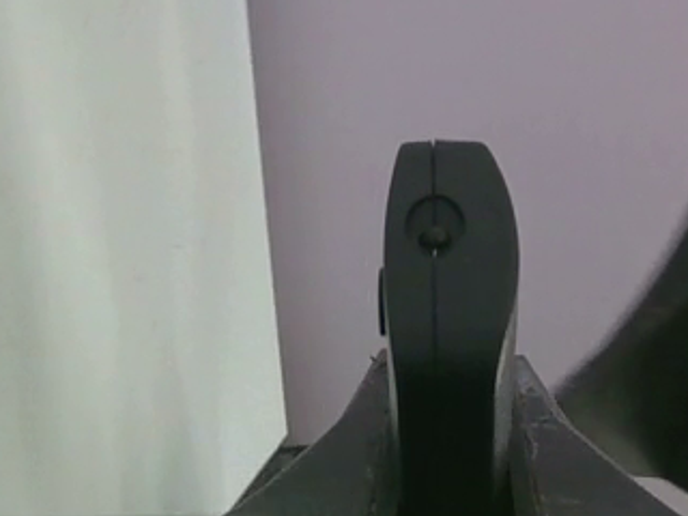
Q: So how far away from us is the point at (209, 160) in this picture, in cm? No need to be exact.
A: I'd estimate 57 centimetres.
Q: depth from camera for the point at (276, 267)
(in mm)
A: 782 millimetres.
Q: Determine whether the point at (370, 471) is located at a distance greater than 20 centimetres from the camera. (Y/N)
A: N
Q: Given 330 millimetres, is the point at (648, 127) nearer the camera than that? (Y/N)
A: N
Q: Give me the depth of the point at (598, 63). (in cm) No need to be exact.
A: Roughly 71 centimetres from the viewpoint.
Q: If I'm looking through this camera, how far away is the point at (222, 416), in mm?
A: The depth is 565 millimetres.
